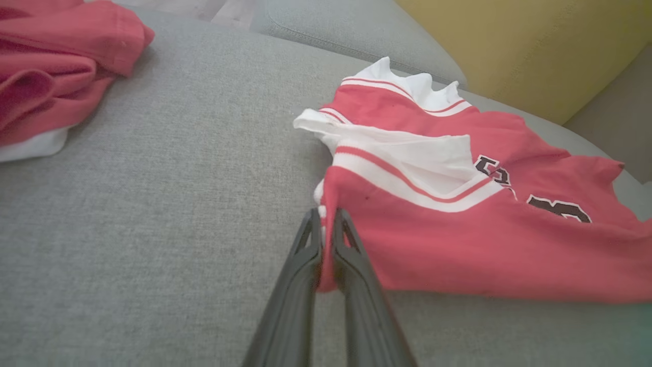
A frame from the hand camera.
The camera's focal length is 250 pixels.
<question>Next, the distance between the point at column 573, row 46 and the yellow cushion at pixel column 535, row 46. No need to be exact.</question>
<answer>Approximately 82 millimetres.</answer>
<question>Find out if the point at column 120, row 346 is farther than 60 millimetres from the camera</question>
<answer>Yes.</answer>
<question>How far from the camera would you say the point at column 282, row 184 is? No need to be exact.</question>
<answer>Approximately 163 millimetres.</answer>
